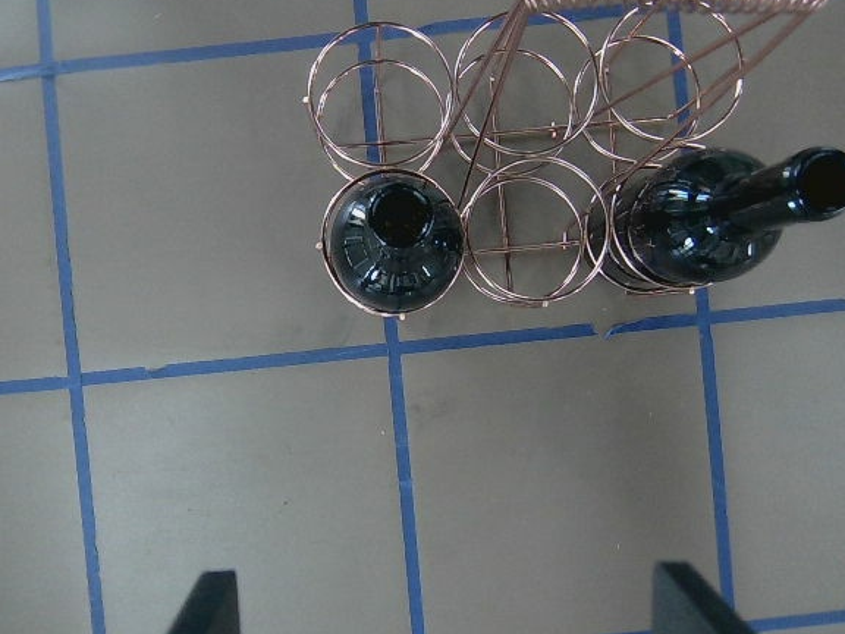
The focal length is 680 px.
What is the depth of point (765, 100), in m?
0.516
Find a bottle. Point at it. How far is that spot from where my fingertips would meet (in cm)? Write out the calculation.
Where the fingertips would meet: at (441, 581), depth ≈ 16.0 cm
Bottle: at (704, 219), depth ≈ 34.0 cm
Forward = object depth - fingertip depth = 34.0 - 16.0 = 18.0 cm
Right of the fingertips ≈ 14.4 cm
Down from the fingertips ≈ -11.3 cm
Distance = √(forward² + right² + down²) = √(18.0² + 14.4² + (-11.3)²) = 25.7 cm
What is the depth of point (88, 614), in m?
0.522
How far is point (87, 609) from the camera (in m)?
0.522
